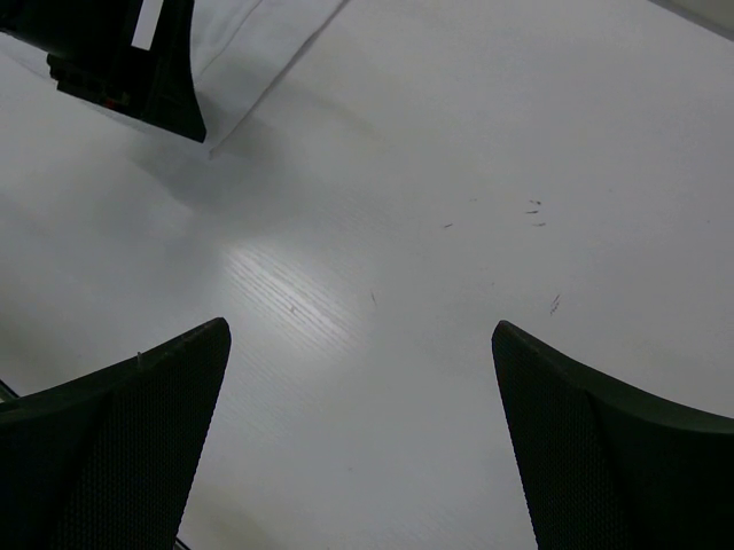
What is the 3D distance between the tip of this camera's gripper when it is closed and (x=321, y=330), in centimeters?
24.5

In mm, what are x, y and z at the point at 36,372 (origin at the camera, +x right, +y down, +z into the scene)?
(-293, 87, 382)

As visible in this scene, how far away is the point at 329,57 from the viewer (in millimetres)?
468

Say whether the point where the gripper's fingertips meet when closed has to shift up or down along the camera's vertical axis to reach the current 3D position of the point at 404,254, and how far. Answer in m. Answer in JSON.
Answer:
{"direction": "up", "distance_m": 0.034}

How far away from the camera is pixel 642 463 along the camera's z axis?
0.213 ft

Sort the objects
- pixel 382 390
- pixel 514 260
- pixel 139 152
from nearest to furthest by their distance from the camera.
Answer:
pixel 382 390 < pixel 514 260 < pixel 139 152

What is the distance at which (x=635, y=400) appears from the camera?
3.27 inches

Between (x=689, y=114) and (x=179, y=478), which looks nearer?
(x=179, y=478)

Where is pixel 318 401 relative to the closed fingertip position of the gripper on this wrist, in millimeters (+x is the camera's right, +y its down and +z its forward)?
(-43, 88, 223)

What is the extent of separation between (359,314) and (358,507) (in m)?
0.153

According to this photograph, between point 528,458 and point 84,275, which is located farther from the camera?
point 84,275

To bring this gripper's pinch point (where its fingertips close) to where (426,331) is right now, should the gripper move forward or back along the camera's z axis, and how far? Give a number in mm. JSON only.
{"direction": "forward", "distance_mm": 238}

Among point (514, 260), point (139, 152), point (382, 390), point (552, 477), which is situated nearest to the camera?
point (552, 477)

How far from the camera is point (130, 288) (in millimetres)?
402

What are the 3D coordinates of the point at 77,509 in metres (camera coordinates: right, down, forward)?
(-0.051, 0.040, 0.075)

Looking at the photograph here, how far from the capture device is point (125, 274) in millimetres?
406

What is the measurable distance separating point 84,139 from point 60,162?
0.105ft

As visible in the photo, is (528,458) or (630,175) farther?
(630,175)

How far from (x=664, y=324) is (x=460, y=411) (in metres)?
0.195

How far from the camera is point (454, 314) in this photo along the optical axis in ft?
1.283

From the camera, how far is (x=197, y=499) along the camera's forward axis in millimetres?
353

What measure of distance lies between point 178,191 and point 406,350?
261 millimetres

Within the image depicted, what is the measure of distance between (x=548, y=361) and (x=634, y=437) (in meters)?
0.039

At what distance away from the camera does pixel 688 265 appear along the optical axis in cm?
40.1

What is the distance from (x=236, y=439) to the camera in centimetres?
36.5

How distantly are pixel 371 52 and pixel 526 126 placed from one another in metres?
0.179

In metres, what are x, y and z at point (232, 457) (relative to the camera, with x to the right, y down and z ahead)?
(-0.117, 0.150, 0.361)
